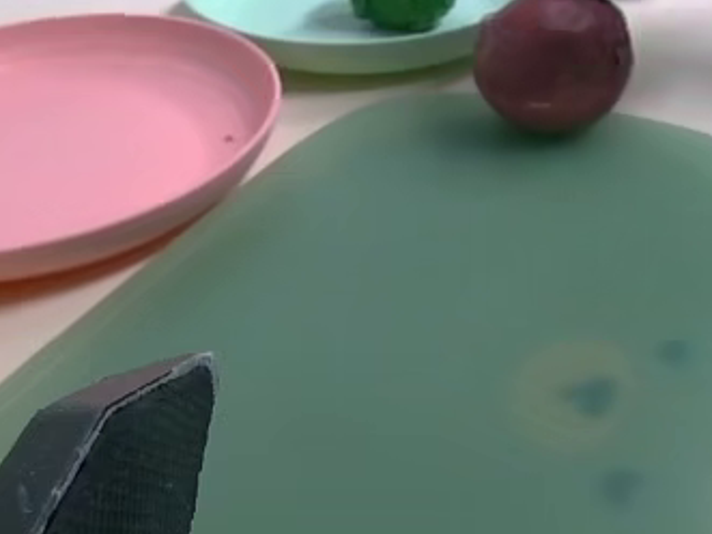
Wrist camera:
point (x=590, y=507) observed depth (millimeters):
206
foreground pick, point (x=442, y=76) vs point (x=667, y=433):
point (x=667, y=433)
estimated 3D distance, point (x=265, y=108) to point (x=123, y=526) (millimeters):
293
